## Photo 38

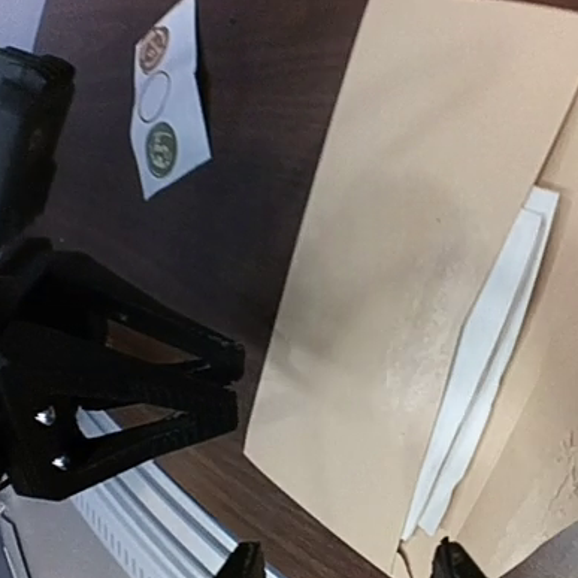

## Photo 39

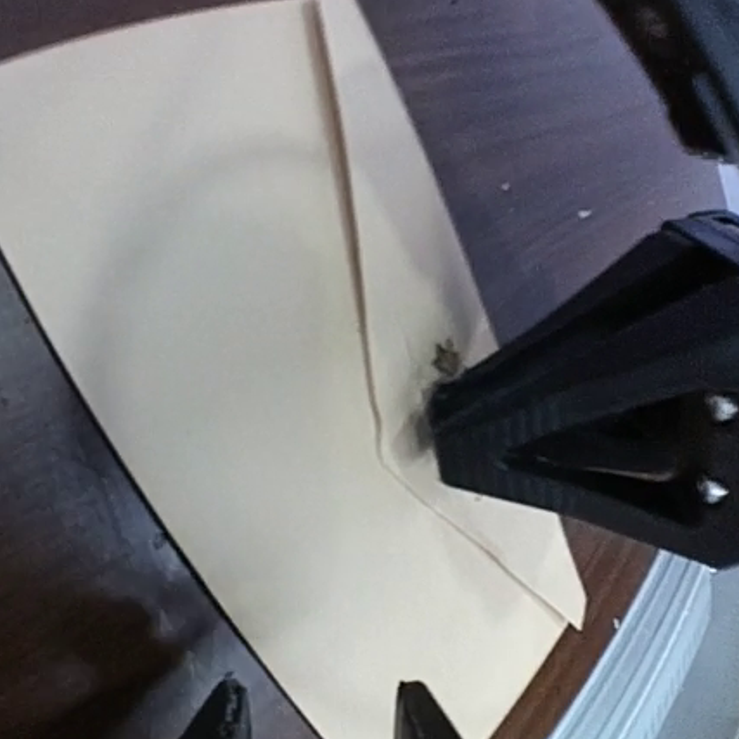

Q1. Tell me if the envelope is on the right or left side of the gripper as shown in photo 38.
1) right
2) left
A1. 1

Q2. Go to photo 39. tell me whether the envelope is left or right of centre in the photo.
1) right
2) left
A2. 2

